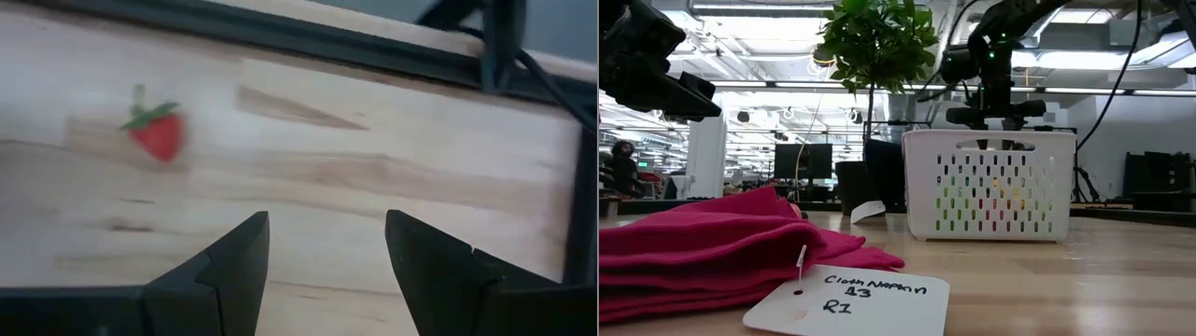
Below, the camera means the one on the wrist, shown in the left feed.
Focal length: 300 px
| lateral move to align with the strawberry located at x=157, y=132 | Left by 10.5 centimeters |
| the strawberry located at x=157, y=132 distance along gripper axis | 10.0 centimeters |
